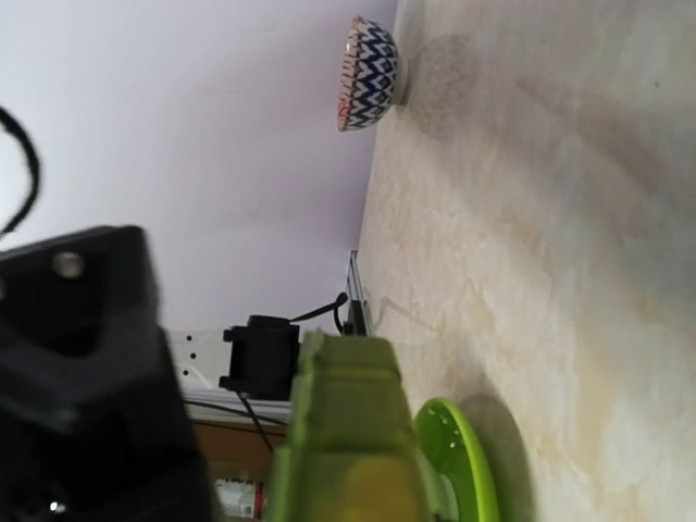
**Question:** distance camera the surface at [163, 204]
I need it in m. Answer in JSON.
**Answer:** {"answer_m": 0.745}

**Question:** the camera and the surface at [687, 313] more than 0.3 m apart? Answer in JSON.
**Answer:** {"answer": false}

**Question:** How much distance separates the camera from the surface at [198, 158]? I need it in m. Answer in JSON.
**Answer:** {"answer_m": 0.719}

